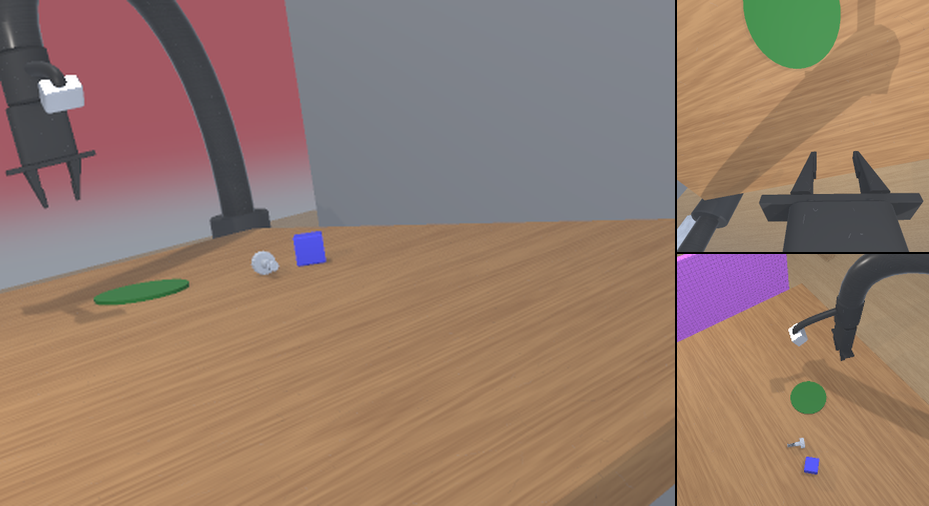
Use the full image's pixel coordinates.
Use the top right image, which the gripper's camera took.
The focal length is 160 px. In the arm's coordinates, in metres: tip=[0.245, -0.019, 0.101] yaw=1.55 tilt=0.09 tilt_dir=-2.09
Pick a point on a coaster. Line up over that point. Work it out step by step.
Coaster: at (793, 26)
Where the gripper would land: (835, 103)
Offset right in the picture ≈ -0.046 m
Offset up in the picture ≈ 0.087 m
Picture right, in the arm's axes = (cos(yaw), sin(yaw)) = (cos(1.55), sin(1.55)) = (0.021, 1.000)
Picture up, in the arm's axes = (-sin(yaw), cos(yaw)) = (-1.000, 0.021)
Move = offset right × picture right + offset up × picture up = -0.046 × (0.021, 1.000) + 0.087 × (-1.000, 0.021) = (-0.088, -0.044) m
New position = tip + move = (0.245, -0.019) + (-0.088, -0.044) = (0.157, -0.063) m
Distance to move = √((-0.088)² + (-0.044)²) = 0.098 m
Lined up before the move (within 0.02 m)? 0.098 ≥ 0.02, so no
